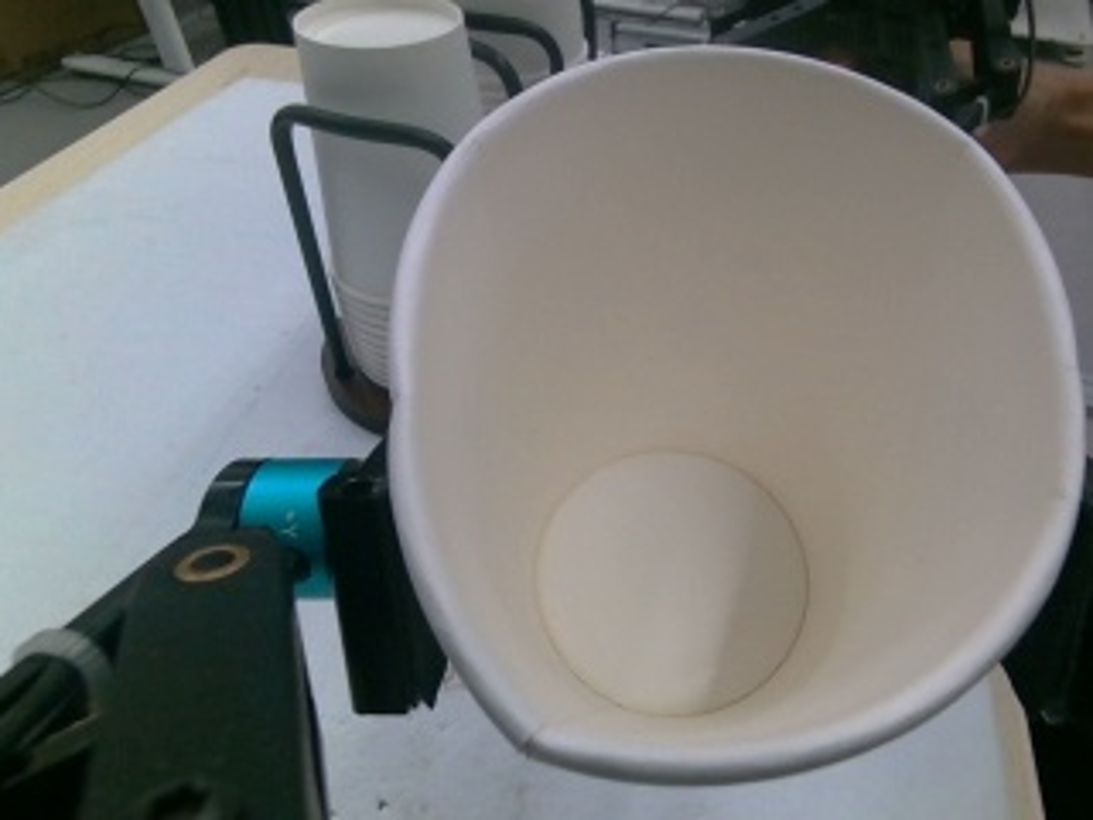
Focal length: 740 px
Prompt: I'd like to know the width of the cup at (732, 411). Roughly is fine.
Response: Close to 7 cm.

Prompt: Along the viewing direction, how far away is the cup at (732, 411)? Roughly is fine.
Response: 13 cm or so.

